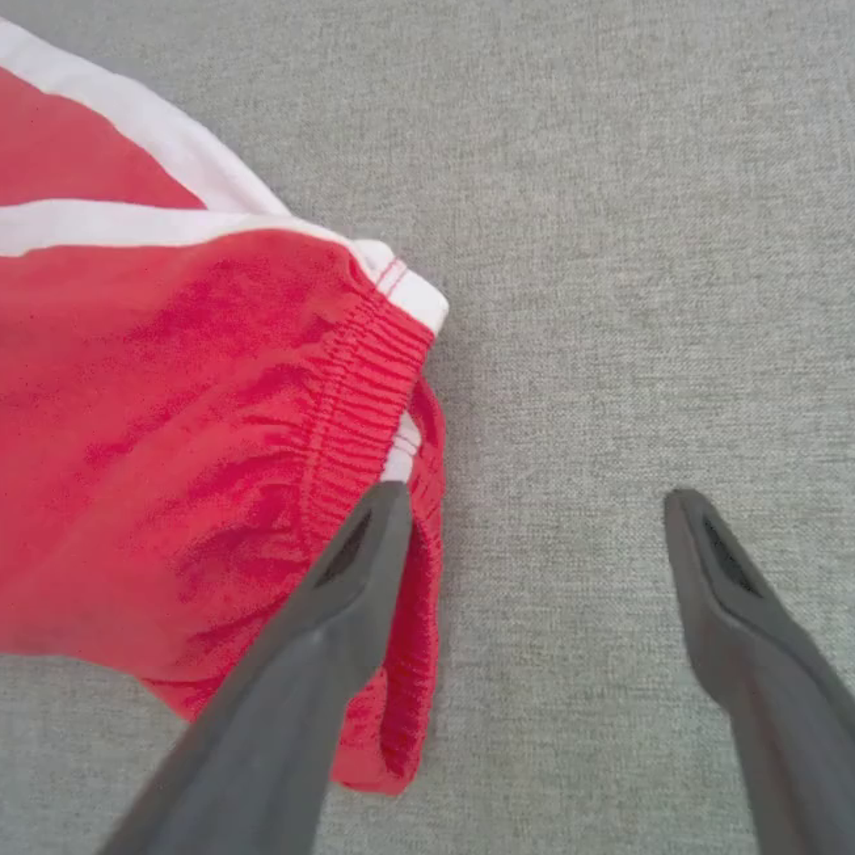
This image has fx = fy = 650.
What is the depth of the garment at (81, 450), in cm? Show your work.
True size ≈ 16.3 cm
Opposite edges: (20, 653), (184, 115)
Size in the image = √((184 - 20)² + (653 - 115)²) = 562 px
Depth = focal length · true size / size in the image = 650 · 16.3 / 562 = 18.9 cm
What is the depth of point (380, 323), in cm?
14.1
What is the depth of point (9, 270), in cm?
18.2
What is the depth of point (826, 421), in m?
0.144
